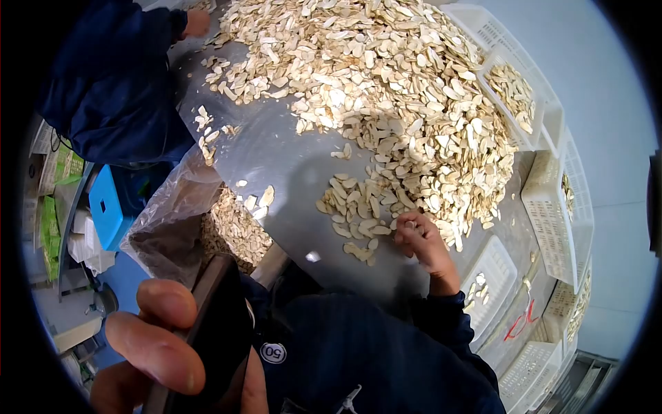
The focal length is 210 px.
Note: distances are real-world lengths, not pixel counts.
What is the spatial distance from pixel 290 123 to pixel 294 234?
9.28 inches

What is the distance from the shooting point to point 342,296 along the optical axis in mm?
298

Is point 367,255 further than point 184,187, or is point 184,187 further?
point 184,187

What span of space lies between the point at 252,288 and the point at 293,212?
19.7 centimetres

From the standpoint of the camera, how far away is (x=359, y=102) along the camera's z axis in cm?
40.1

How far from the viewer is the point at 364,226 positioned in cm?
42.4

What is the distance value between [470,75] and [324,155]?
34.7 centimetres

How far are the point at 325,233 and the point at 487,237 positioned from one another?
1.510 feet

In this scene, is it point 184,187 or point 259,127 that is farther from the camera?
point 184,187

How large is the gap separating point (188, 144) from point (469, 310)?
92.8 cm

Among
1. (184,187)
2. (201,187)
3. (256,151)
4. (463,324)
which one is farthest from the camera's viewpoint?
(201,187)

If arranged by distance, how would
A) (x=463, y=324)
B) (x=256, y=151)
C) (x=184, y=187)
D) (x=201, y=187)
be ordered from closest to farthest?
(x=463, y=324)
(x=256, y=151)
(x=184, y=187)
(x=201, y=187)

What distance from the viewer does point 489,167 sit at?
1.240ft

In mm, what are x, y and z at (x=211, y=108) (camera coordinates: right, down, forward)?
(-314, -230, 395)

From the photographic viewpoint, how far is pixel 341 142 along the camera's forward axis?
0.437 metres

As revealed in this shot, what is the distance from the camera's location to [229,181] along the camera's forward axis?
391mm

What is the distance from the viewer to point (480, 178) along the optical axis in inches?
14.64

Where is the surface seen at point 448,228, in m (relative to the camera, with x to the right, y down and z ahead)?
(0.241, 0.053, 0.434)

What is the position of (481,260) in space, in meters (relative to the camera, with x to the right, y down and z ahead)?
(0.378, 0.153, 0.471)

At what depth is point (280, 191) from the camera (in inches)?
15.92

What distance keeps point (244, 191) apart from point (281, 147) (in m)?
0.118

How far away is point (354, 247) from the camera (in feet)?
1.368

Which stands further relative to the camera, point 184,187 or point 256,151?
point 184,187
